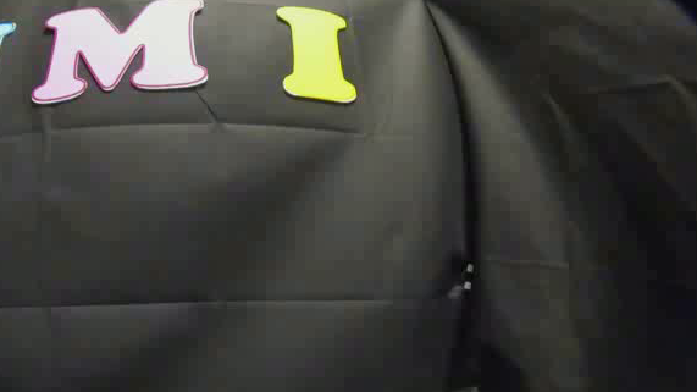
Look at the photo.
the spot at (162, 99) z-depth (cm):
73
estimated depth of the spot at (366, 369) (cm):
76
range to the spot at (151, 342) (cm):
60
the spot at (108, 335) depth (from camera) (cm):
57
